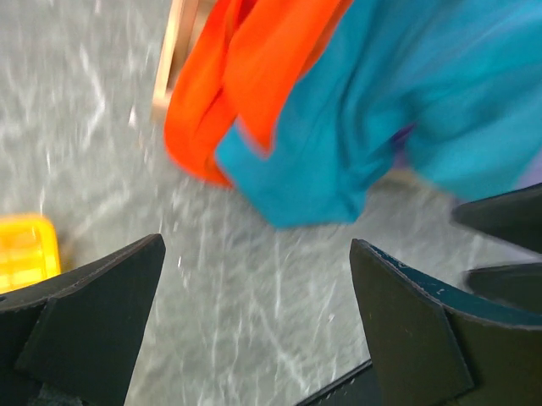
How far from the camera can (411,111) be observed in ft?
1.158

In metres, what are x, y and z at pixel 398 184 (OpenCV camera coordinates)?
(0.234, -0.037, 0.602)

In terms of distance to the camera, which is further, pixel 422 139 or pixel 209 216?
pixel 209 216

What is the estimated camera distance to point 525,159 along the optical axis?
273 millimetres

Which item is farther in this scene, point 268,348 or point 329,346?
point 329,346

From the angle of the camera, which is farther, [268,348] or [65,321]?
[268,348]

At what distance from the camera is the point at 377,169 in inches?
18.56

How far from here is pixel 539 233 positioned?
200mm

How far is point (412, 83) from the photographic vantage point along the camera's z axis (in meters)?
0.328

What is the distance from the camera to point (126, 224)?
0.398 metres

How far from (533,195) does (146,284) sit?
0.215m

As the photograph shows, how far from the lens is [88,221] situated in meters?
0.383

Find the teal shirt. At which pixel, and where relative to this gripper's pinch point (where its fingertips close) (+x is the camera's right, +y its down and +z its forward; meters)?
(381, 110), offset (0.134, -0.126, 0.229)

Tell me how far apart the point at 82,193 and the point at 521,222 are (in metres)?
0.422

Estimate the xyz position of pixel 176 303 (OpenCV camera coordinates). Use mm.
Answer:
(-110, 116, 390)

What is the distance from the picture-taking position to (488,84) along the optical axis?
0.282 metres

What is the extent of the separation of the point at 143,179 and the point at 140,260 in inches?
12.86

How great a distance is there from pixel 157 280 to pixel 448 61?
31.0 centimetres
